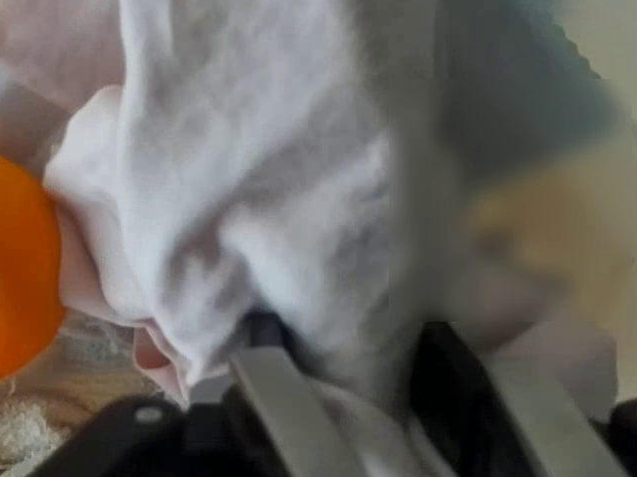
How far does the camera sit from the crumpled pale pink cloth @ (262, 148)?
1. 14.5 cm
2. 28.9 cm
1.
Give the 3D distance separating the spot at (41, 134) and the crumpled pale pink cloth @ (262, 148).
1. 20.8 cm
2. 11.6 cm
2.
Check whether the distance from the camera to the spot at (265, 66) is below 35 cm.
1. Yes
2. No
1.
